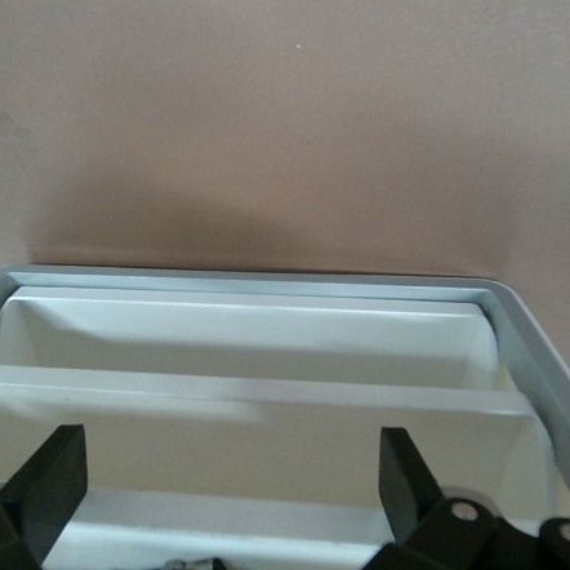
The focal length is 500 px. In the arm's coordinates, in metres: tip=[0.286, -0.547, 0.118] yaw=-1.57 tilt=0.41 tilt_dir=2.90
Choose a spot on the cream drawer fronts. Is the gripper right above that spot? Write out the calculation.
Cream drawer fronts: pixel (234, 402)
Going straight down, the gripper lands at: (233, 454)
Error right in the image ≈ -0.006 m
Error up in the image ≈ -0.010 m (as if seen from straight overhead; perspective puts the point's pixel above the landing spot)
Image right, in the arm's axes = (cos(yaw), sin(yaw)) = (cos(-1.57), sin(-1.57)) = (0.001, -1.000)
Image up, in the arm's axes = (-sin(yaw), cos(yaw)) = (1.000, 0.001)
Move = error right × image right + error up × image up = -0.006 × (0.001, -1.000) + (-0.010) × (1.000, 0.001) = (-0.010, 0.006) m
Target = tip + move = (0.286, -0.547) + (-0.010, 0.006) = (0.276, -0.541) m
Length of the move = √((-0.010)² + 0.006²) = 0.012 m
Lined up (within 0.02 m)? 0.012 < 0.02, so yes
